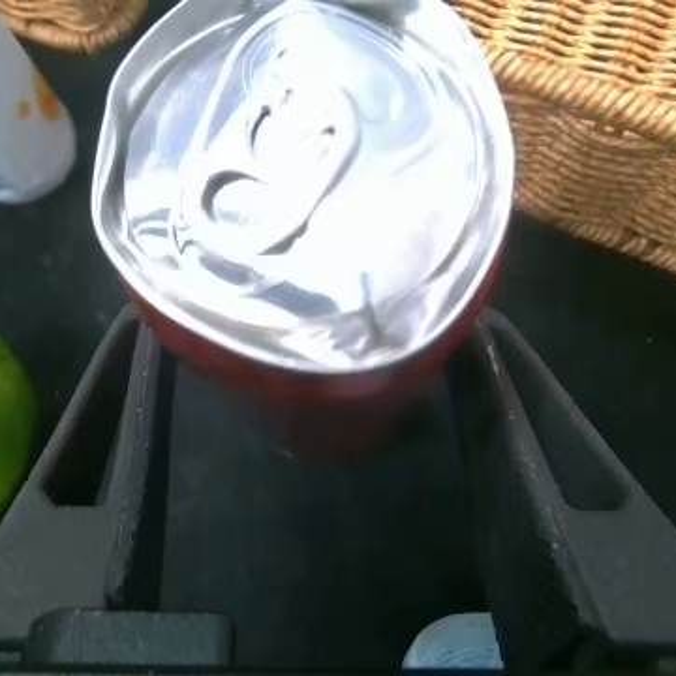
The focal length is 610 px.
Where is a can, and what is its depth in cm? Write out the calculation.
Position in the image: (303, 169)
Edge pixels: (96, 228), (506, 228)
Apparent span = 506 − 96 = 410 px
Actual span ≈ 6.3 cm
Distance from the camera = focal length × actual span / apparent span = 610 × 6.3 / 410 = 9.4 cm
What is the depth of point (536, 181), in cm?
19.4
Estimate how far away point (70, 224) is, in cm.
23.9
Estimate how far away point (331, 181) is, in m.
0.093
